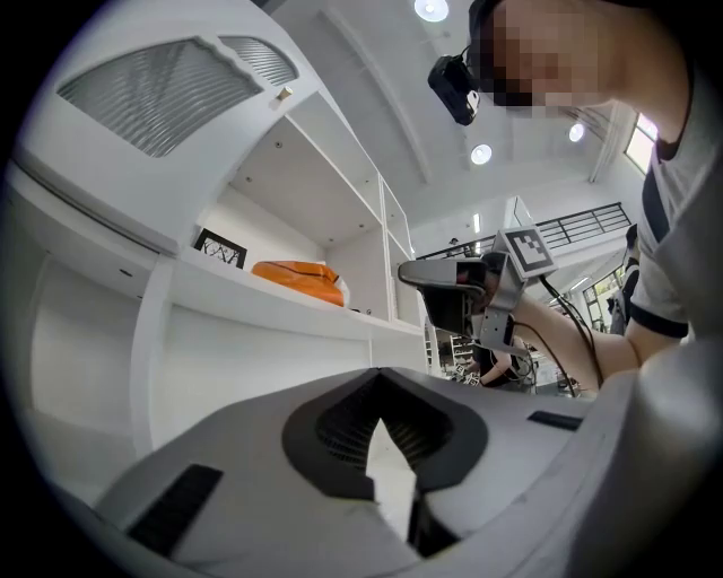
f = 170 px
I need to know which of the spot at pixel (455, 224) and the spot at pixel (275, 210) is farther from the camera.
spot at pixel (455, 224)
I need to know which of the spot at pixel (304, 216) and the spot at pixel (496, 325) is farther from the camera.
spot at pixel (304, 216)
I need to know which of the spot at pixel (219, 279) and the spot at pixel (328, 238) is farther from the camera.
spot at pixel (328, 238)
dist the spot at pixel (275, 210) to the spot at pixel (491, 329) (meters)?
0.54
